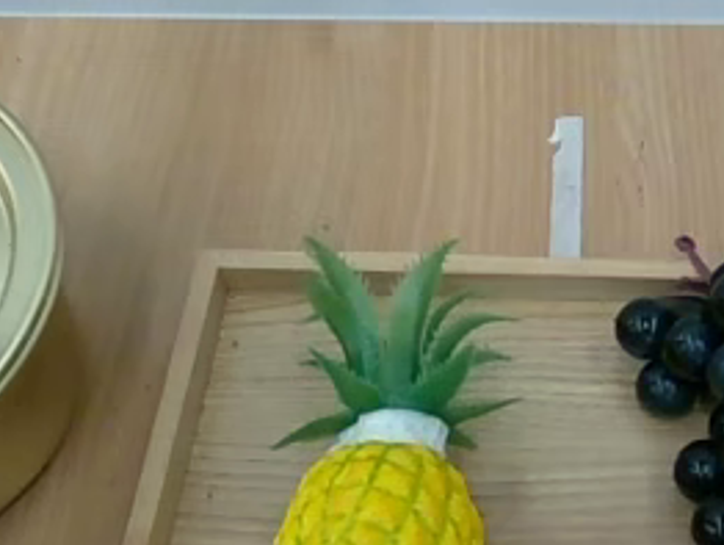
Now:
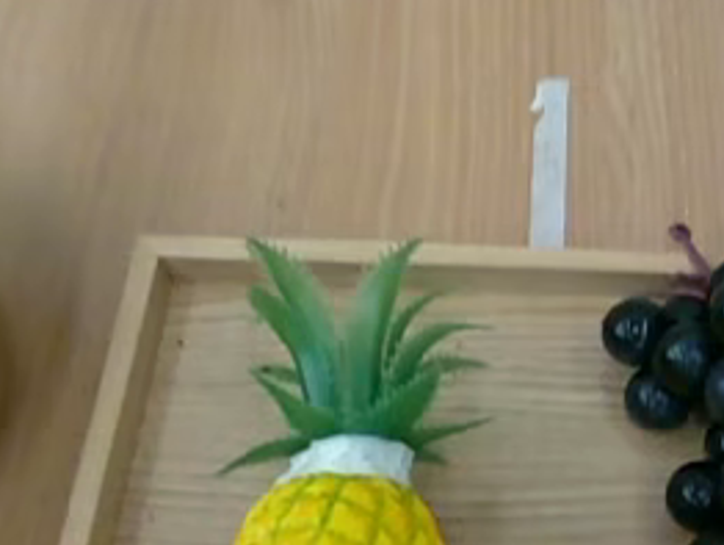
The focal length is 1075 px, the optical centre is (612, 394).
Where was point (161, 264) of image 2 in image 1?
[220, 274]
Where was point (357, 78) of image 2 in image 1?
[394, 116]
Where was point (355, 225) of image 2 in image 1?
[391, 241]
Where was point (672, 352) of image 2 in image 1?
[678, 341]
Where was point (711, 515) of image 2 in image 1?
[714, 485]
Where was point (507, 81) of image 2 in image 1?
[527, 118]
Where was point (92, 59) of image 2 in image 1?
[156, 101]
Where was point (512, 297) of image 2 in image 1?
[534, 303]
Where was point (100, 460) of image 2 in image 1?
[167, 442]
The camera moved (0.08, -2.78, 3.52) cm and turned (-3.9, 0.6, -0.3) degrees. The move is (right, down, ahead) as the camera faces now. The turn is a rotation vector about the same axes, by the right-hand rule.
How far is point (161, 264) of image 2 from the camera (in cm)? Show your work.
In image 1: (220, 274)
Lens distortion: small
Corrected for the turn = (220, 274) rotated by (3.9, -0.6, 0.3) degrees = (204, 196)
Parallax in y = 196 − 264 = -68 px
Pixels from centre = 196 − 394 = -198 px
Depth = (focal length × move down − pixels from centre × move ahead) / parallax = (1075 × (-2.78) − (-198) × 3.52) / (-68) = (-2988.5 − (-696.96)) / (-68) = -2291.54 / (-68) = 33.7 cm
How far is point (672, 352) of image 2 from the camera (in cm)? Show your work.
In image 1: (678, 341)
Lens distortion: small
Corrected for the turn = (678, 341) rotated by (3.9, -0.6, 0.3) degrees = (668, 268)
Parallax in y = 268 − 352 = -84 px
Pixels from centre = 268 − 394 = -126 px
Depth = (focal length × move down − pixels from centre × move ahead) / parallax = (1075 × (-2.78) − (-126) × 3.52) / (-84) = (-2988.5 − (-443.52)) / (-84) = -2544.98 / (-84) = 30.3 cm
